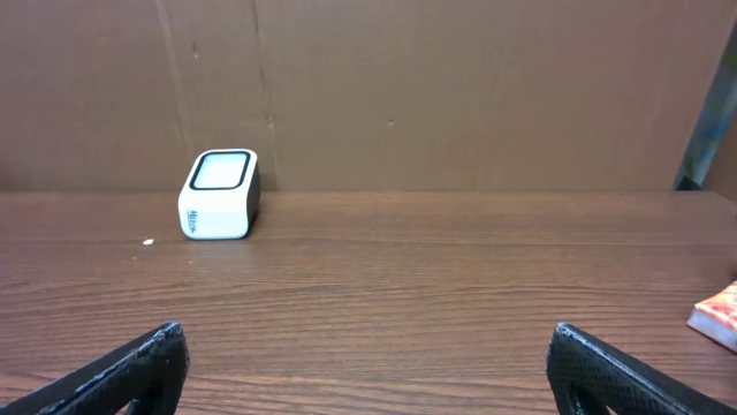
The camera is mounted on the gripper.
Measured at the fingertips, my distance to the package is 16 inches.
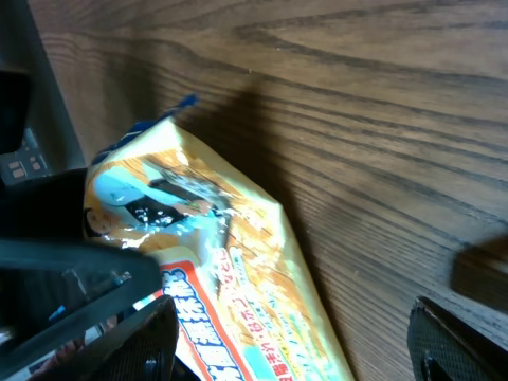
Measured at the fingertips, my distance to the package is 3 inches.
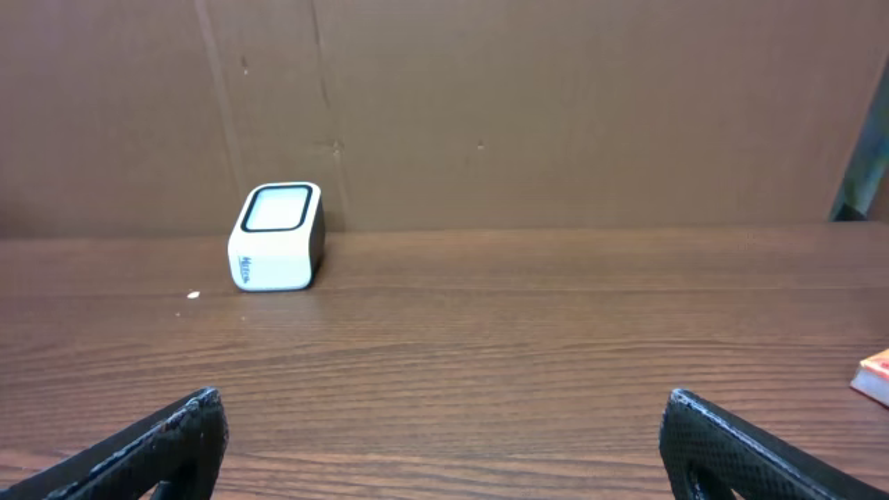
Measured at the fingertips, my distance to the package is 16 inches.
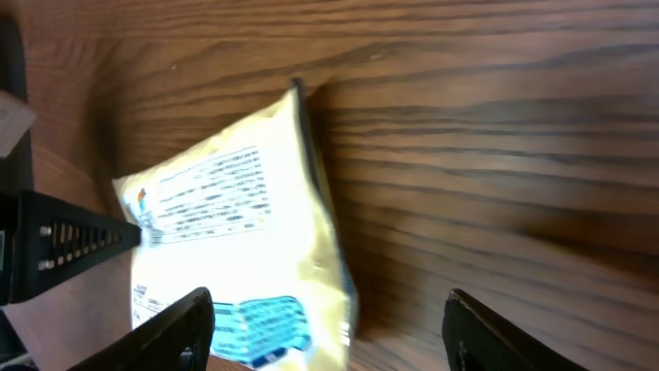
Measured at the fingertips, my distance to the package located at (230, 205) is 4 inches.
